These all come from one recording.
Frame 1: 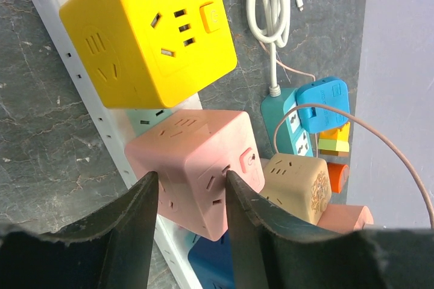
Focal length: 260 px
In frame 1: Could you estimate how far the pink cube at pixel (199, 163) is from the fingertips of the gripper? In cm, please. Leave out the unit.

1.9

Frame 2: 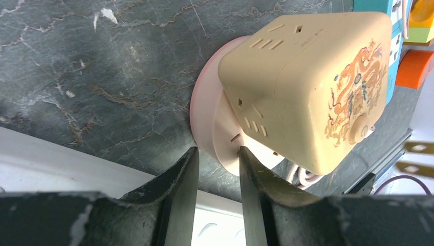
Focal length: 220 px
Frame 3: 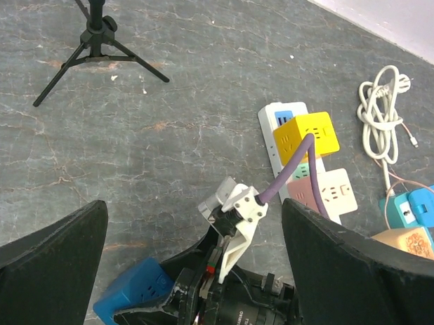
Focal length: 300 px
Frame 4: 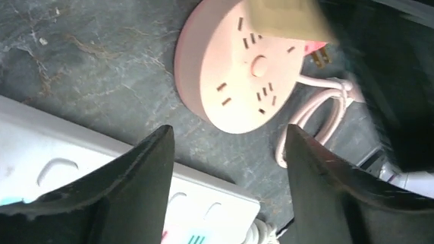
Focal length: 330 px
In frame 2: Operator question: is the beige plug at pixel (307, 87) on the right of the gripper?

Yes

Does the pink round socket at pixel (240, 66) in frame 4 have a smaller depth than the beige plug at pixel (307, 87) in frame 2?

No

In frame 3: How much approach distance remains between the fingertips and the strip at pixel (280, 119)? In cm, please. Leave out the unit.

27.8

